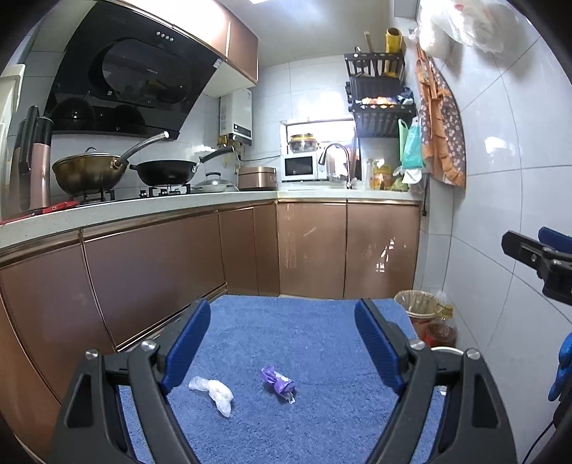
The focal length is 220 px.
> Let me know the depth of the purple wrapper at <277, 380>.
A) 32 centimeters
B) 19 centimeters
A) 32 centimeters
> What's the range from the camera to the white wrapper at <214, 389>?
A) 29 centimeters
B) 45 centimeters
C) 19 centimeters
A) 29 centimeters
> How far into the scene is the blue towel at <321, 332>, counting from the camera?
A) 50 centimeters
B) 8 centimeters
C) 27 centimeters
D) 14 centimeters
A) 50 centimeters
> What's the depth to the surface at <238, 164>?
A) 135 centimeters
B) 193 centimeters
B) 193 centimeters
